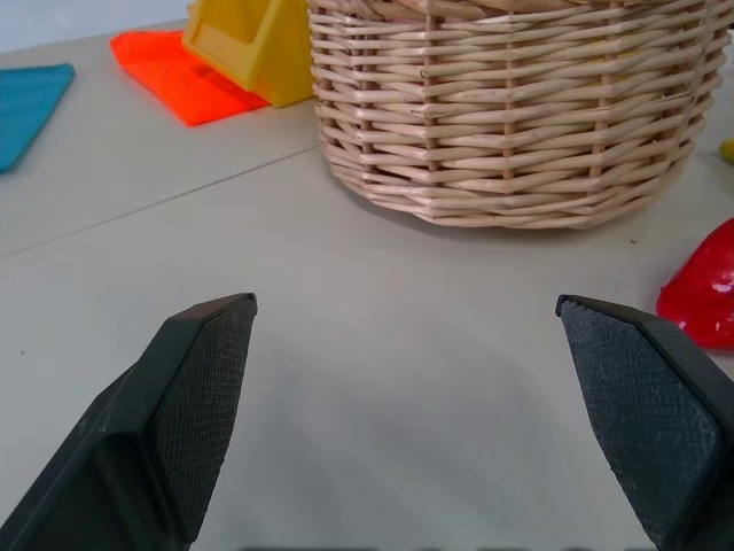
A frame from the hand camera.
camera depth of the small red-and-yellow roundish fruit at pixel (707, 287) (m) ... 0.158
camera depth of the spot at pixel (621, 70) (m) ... 0.165
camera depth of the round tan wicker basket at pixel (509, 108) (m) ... 0.175
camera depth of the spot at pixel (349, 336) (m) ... 0.175
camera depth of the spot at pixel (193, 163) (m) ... 0.293
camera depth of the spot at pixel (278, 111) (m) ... 0.343
